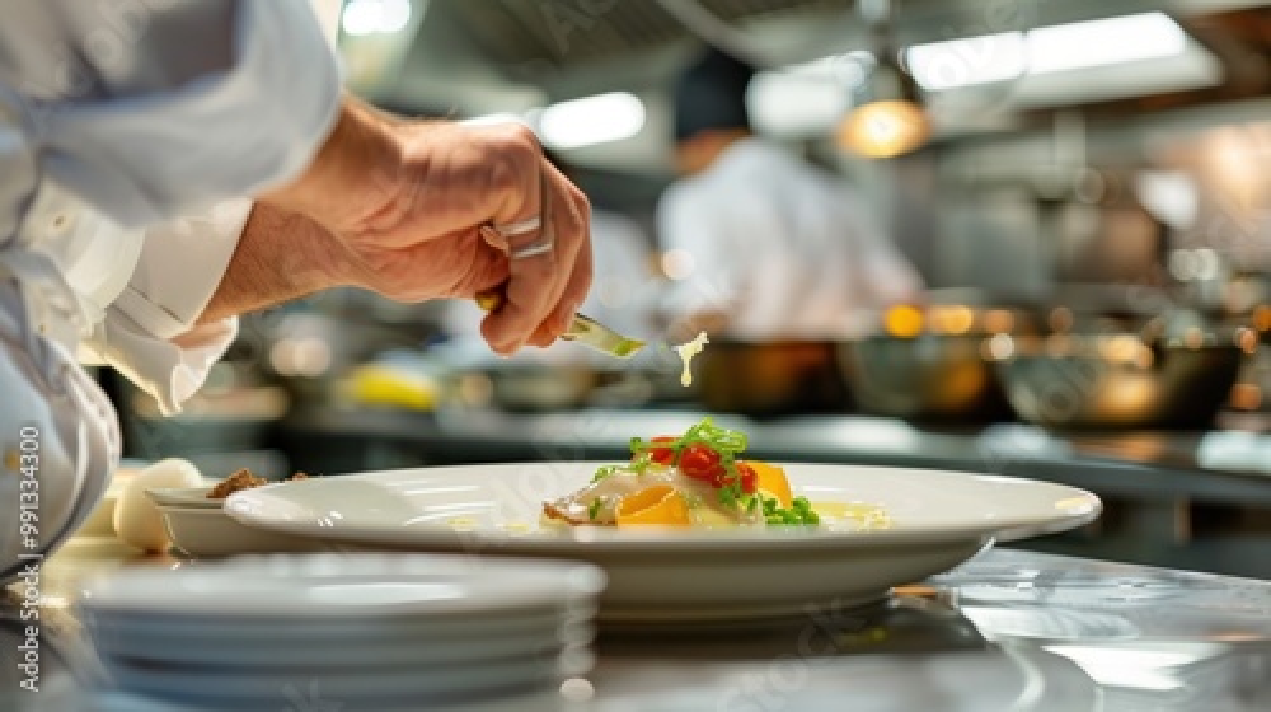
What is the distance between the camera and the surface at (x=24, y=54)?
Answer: About 915 millimeters.
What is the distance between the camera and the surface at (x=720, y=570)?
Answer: About 821 millimeters.
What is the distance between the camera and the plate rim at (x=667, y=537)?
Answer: About 796 millimeters.
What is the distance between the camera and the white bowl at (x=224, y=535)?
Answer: About 983 millimeters.
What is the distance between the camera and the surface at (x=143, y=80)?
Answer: About 898 millimeters.
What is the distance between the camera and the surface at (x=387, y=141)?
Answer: About 960 millimeters.
